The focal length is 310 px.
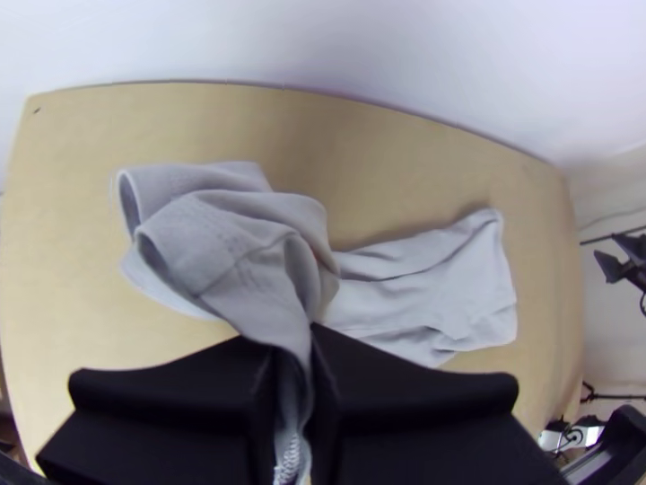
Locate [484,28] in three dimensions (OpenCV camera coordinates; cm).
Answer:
(20.4, -25.8, 27.0)

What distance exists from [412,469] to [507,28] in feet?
1.429

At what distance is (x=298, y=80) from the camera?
0.365 metres

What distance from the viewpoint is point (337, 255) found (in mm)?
339

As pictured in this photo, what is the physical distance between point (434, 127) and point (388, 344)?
13.87 inches

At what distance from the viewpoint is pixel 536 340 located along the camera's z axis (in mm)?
508

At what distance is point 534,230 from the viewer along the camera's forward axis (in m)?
0.562

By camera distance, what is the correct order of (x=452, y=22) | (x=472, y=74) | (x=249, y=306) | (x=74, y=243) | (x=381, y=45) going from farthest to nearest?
1. (x=472, y=74)
2. (x=381, y=45)
3. (x=452, y=22)
4. (x=74, y=243)
5. (x=249, y=306)

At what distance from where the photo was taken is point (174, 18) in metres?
0.215

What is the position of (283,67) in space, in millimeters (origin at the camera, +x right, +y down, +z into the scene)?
(-45, -215, 336)

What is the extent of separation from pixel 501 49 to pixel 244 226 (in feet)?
1.399

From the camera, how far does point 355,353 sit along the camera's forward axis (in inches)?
2.62

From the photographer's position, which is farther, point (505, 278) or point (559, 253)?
point (559, 253)

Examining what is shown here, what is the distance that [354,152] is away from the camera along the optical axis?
1.269ft

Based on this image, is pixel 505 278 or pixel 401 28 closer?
pixel 401 28

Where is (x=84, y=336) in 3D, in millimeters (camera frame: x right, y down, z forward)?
(-225, 90, 221)

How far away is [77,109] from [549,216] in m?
0.922

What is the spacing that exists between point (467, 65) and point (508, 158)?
0.299m

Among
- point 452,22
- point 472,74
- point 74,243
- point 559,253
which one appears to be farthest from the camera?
point 559,253

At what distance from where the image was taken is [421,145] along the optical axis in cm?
44.5

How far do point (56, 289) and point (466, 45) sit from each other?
1.790ft

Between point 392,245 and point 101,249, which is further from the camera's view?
point 392,245

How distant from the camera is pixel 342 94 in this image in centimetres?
40.7
